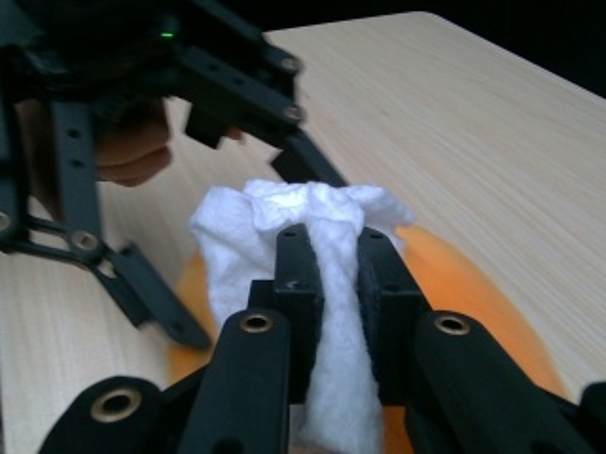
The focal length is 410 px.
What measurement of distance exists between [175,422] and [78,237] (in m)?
0.075

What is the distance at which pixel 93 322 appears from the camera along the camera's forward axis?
223 mm

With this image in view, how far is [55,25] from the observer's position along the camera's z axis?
12.1 cm

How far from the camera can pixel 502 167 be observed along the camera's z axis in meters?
0.361

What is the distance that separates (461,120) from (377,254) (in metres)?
0.372

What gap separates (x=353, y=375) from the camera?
73 mm

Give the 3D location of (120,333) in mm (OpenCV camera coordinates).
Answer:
(-100, 58, 220)

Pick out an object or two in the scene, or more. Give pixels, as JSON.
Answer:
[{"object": "crumpled white wipe", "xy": [294, 212]}]

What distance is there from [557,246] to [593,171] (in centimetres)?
12.0

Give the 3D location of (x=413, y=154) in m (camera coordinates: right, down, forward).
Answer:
(0.097, -0.064, 0.364)

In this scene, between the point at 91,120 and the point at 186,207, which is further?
the point at 186,207

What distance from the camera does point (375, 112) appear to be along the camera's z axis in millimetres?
410

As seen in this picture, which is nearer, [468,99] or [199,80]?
[199,80]

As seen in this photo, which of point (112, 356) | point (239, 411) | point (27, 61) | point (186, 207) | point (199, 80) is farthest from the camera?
point (186, 207)

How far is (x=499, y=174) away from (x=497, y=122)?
92 millimetres

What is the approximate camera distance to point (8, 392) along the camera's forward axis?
19.3 centimetres

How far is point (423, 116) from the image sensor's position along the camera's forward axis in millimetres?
411

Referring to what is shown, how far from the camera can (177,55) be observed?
14.5 centimetres
